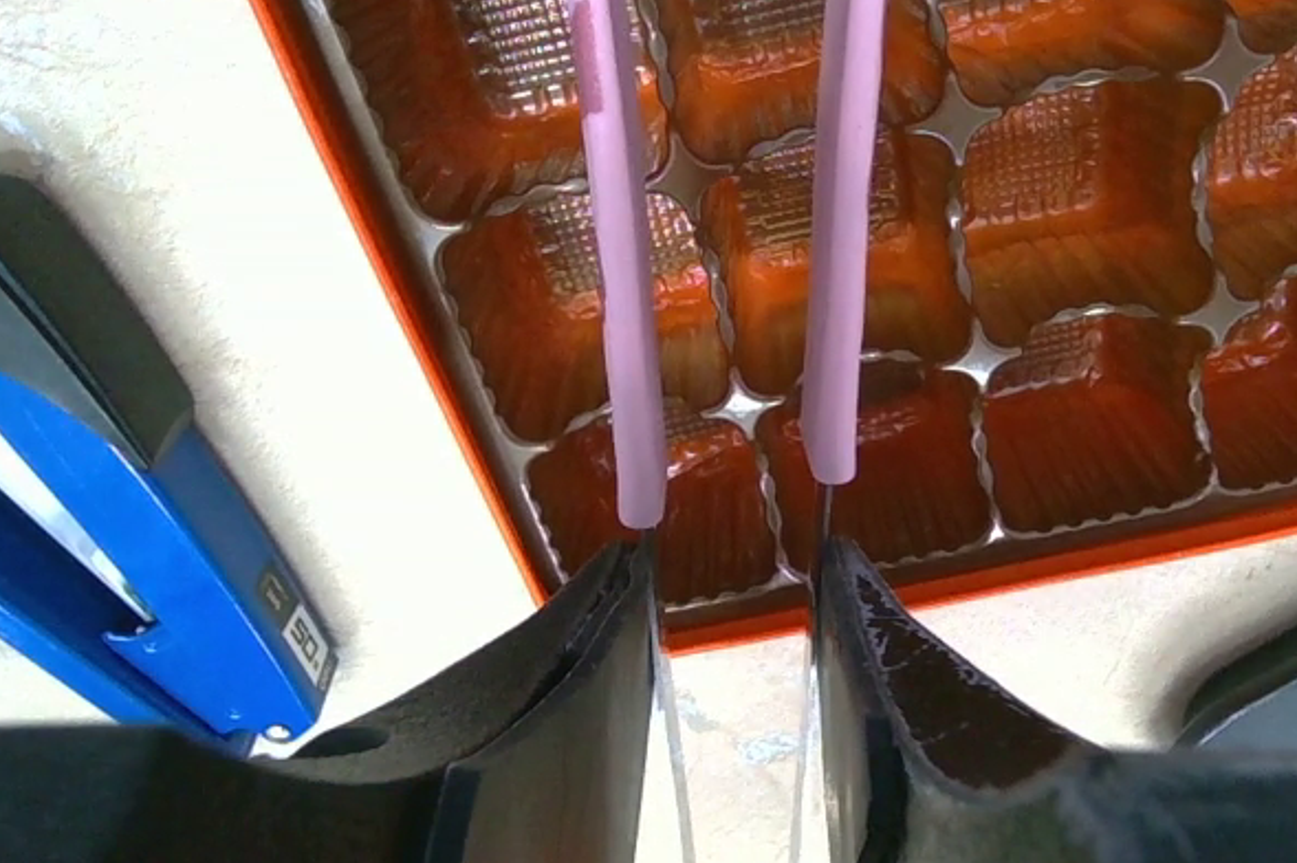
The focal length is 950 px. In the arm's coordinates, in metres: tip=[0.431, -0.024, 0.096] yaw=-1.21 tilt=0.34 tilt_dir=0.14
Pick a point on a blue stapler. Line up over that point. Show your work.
Blue stapler: at (40, 459)
Spot straight below the gripper: (725, 341)
Error right in the picture ≈ -0.141 m
Error up in the picture ≈ -0.011 m
Picture right, in the arm's axes = (cos(yaw), sin(yaw)) = (cos(-1.21), sin(-1.21)) = (0.353, -0.936)
Picture up, in the arm's axes = (-sin(yaw), cos(yaw)) = (0.936, 0.353)
Move = error right · picture right + error up · picture up = -0.141 · (0.353, -0.936) + (-0.011) · (0.936, 0.353) = (-0.060, 0.128) m
New position = tip + move = (0.431, -0.024) + (-0.060, 0.128) = (0.371, 0.104) m
Distance to move = √((-0.060)² + 0.128²) = 0.141 m
Lined up before the move (within 0.02 m)? 0.141 ≥ 0.02, so no
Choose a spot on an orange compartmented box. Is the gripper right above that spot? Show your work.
Orange compartmented box: at (1073, 192)
Spot straight below the gripper: (725, 341)
Error right in the picture ≈ 0.074 m
Error up in the picture ≈ 0.036 m
Picture right, in the arm's axes = (cos(yaw), sin(yaw)) = (cos(-1.21), sin(-1.21)) = (0.353, -0.936)
Picture up, in the arm's axes = (-sin(yaw), cos(yaw)) = (0.936, 0.353)
Move = error right · picture right + error up · picture up = 0.074 · (0.353, -0.936) + 0.036 · (0.936, 0.353) = (0.060, -0.057) m
New position = tip + move = (0.431, -0.024) + (0.060, -0.057) = (0.491, -0.081) m
Distance to move = √(0.060² + (-0.057)²) = 0.083 m
Lined up (within 0.02 m)? 0.083 ≥ 0.02, so no
